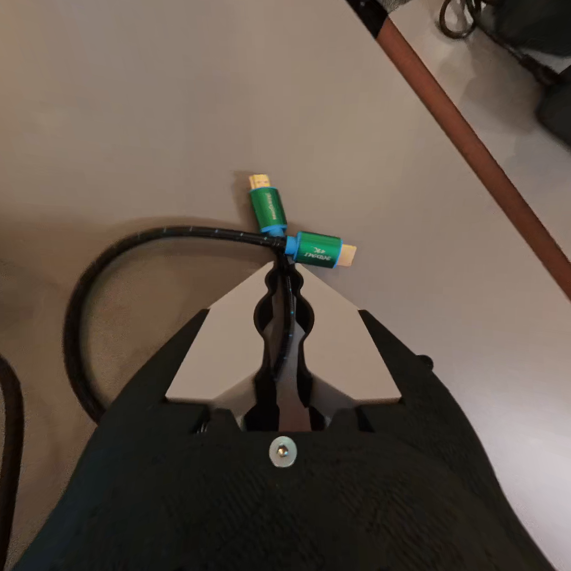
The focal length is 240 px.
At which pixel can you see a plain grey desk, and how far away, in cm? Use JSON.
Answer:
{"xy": [185, 102], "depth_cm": 15.6}

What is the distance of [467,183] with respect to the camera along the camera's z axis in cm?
17.4

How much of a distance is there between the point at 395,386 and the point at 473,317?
0.144 meters

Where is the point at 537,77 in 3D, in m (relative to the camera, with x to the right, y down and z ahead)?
(0.186, -0.153, 0.176)

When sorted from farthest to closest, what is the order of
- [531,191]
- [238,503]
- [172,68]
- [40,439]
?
[531,191], [172,68], [40,439], [238,503]

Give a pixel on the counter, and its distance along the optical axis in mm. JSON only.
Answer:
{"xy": [154, 108], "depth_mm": 154}

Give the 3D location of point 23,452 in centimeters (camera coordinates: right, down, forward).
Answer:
(-14.5, 9.3, 13.3)

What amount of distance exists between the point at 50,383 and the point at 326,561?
0.567ft

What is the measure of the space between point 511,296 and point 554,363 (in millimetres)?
58

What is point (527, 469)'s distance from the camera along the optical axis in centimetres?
16.6

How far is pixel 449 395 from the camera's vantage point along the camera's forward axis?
0.214ft

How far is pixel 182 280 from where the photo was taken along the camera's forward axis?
0.149 meters

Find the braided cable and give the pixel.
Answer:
[123, 250]

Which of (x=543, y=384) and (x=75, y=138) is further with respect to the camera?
(x=543, y=384)

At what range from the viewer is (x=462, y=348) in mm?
167

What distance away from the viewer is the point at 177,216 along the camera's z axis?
0.496 feet

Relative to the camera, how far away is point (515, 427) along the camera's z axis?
6.57 inches

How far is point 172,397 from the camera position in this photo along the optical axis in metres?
0.065

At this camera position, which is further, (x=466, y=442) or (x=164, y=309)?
(x=164, y=309)

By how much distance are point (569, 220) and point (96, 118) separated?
33.8 cm
